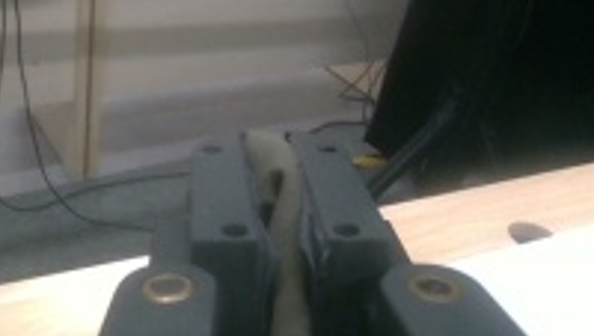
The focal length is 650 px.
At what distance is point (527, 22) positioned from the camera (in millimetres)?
1624

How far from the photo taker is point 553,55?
162.5 cm

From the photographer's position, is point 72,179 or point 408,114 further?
point 408,114

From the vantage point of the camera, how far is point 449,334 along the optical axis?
2.64 inches

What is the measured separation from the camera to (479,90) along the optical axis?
1654 millimetres

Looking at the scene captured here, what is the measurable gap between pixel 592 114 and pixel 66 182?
1271 millimetres

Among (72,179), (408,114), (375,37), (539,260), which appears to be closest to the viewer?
(539,260)

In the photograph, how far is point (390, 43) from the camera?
6.716 ft

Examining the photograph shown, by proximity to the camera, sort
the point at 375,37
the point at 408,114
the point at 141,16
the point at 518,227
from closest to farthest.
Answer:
the point at 518,227
the point at 141,16
the point at 408,114
the point at 375,37

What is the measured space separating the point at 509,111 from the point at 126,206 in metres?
1.000

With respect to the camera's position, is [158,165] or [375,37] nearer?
[158,165]

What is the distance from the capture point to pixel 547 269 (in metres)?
0.581

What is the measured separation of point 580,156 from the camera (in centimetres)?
162.1

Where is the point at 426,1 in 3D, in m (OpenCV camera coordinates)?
(0.295, -0.389, 1.544)

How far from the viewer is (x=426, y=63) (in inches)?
65.21

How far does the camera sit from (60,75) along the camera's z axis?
1.425 meters

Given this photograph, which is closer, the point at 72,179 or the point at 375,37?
the point at 72,179

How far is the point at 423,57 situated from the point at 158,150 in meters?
0.759

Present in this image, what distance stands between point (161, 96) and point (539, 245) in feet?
5.377

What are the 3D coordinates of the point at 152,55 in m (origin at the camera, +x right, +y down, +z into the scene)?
(-0.359, -0.281, 1.561)

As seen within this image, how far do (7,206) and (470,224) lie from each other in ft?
3.878

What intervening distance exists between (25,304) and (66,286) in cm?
3.4

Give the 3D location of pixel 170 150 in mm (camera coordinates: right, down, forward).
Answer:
(-367, -52, 1834)
